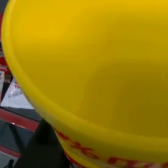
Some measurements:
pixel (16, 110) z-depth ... 668 mm
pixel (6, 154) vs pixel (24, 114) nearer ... Pixel (24, 114)
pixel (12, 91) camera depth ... 677 mm
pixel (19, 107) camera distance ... 666 mm
